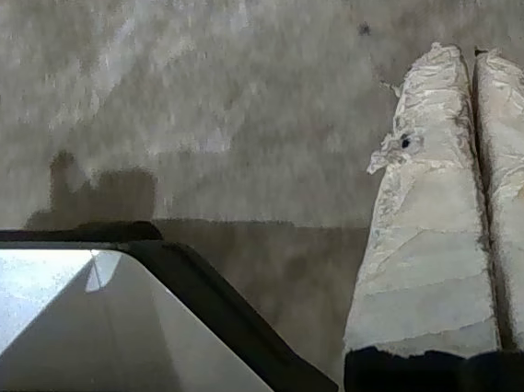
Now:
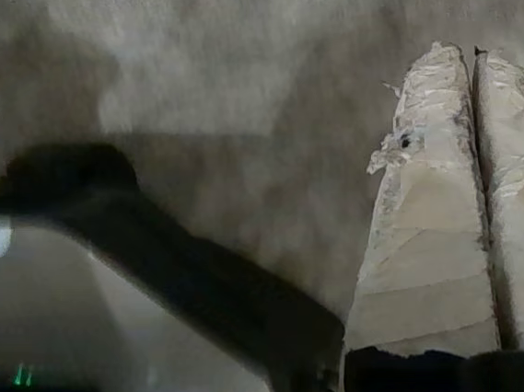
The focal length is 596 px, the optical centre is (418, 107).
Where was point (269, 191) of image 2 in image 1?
[292, 262]
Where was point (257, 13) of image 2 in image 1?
[291, 101]
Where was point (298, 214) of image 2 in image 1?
[318, 284]
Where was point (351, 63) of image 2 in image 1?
[370, 144]
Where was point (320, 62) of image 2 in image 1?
[344, 143]
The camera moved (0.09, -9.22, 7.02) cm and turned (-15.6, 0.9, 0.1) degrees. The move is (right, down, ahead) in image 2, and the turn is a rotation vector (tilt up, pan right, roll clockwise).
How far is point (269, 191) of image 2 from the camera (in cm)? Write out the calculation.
Match in image 1: (292, 262)
Lens distortion: small
Corrected for the turn = (292, 262) rotated by (15.6, -0.9, -0.1) degrees = (286, 97)
Parallax in y = 97 - 191 = -94 px
Pixels from centre = 97 - 107 = -10 px
Depth = (focal length * move down - pixels from centre * move ahead) / parallax = (596 * (-9.22) - (-10) * 7.02) / (-94) = (-5495.12 - (-70.2)) / (-94) = -5424.92 / (-94) = 57.7 cm
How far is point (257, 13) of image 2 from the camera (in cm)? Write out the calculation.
Match in image 1: (291, 101)
Lens distortion: small
Corrected for the turn = (291, 101) rotated by (15.6, -0.9, -0.1) degrees = (276, -66)
Parallax in y = -66 - 13 = -79 px
Pixels from centre = -66 - 107 = -173 px
Depth = (focal length * move down - pixels from centre * move ahead) / parallax = (596 * (-9.22) - (-173) * 7.02) / (-79) = (-5495.12 - (-1214.46)) / (-79) = -4280.66 / (-79) = 54.2 cm
